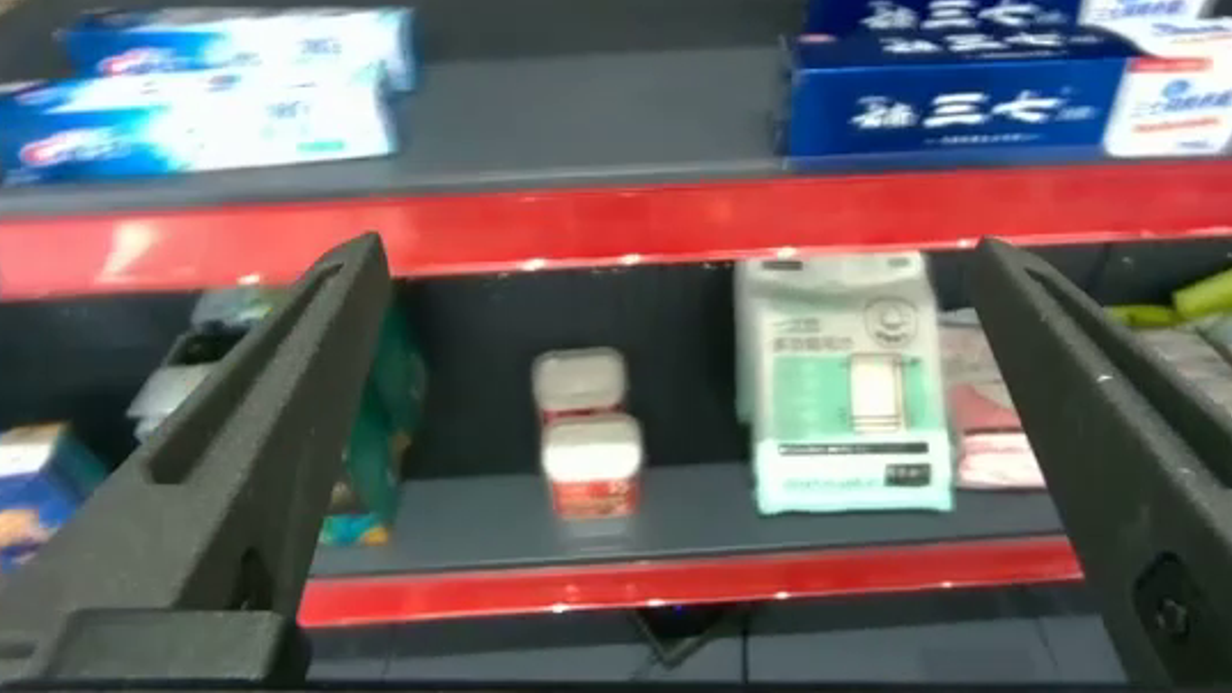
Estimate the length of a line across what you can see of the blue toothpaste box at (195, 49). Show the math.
Physical size ~ 20.0 cm
Endpoints: (67, 49), (411, 49)
Size in pixels = 411 - 67 = 344 px
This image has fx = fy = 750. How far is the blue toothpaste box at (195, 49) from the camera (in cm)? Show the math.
Depth = focal length * physical size / size in pixels = 750 * 20.0 / 344 = 43.6 cm
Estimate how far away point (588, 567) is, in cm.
63.2
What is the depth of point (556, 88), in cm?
43.6
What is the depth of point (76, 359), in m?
0.797
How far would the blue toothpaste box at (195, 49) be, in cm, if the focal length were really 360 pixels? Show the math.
Depth = focal length * physical size / size in pixels = 360 * 20.0 / 344 = 20.9 cm
